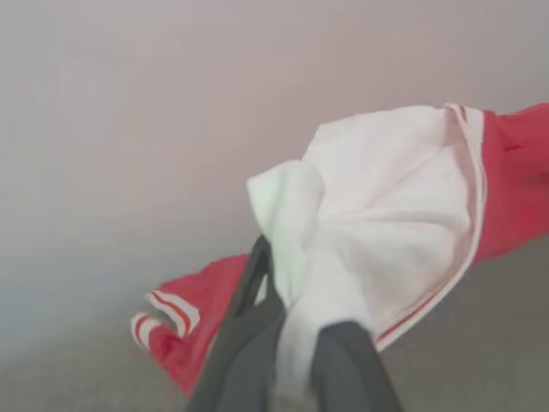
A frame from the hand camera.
The photo places the spot at x=511, y=362 at a depth of 0.279 meters.
The photo places the spot at x=494, y=11 at a depth of 0.352 meters.
The camera's distance to the spot at x=45, y=274 comes out to 0.448 meters.
